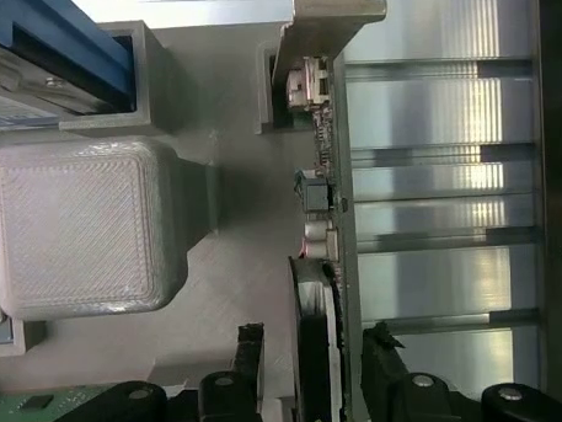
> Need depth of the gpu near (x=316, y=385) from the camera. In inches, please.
5.7in
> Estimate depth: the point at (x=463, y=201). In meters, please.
0.225m
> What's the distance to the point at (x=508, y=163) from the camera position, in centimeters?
22.4cm
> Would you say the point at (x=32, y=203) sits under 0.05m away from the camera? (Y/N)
N
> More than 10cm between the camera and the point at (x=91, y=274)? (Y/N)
N
